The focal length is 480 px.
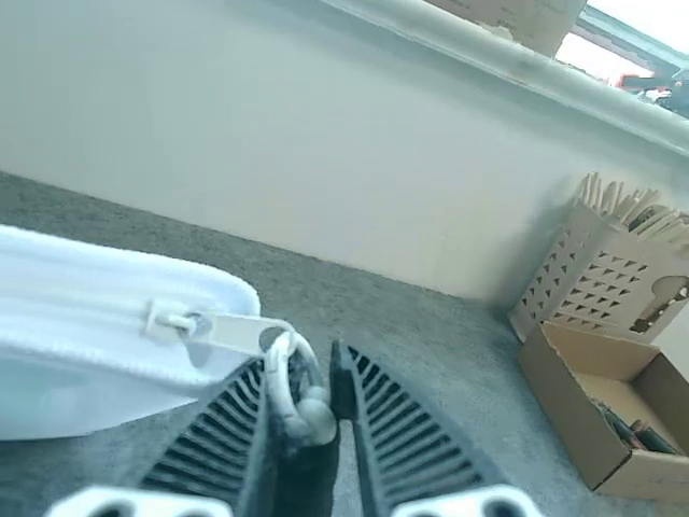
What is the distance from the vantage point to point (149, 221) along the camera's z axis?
515mm

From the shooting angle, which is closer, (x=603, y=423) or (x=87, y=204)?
(x=603, y=423)

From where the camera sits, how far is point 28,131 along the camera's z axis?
475 mm

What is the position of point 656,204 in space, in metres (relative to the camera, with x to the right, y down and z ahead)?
(0.360, -0.066, 0.587)

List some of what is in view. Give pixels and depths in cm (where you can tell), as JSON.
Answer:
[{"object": "slider", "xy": [178, 319]}, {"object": "pale wall", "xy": [270, 129], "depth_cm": 50.3}, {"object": "zipper pull ring", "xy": [292, 377]}, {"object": "cardboard box", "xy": [614, 414]}]

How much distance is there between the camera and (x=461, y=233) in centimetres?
59.6

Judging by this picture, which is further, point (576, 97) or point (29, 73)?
point (576, 97)

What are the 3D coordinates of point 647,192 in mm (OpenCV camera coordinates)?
(343, -79, 575)

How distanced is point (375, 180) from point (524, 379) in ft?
0.902

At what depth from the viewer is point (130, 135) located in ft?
1.601

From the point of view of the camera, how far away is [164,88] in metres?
0.471

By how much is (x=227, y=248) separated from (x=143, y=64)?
19.5cm

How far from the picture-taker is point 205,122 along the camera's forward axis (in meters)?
0.491

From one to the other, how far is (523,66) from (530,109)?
0.165 feet

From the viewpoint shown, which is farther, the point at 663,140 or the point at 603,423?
the point at 663,140

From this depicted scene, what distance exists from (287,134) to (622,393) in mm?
515

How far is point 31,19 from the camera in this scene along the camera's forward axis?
43.0 cm

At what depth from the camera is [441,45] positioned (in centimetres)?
47.9
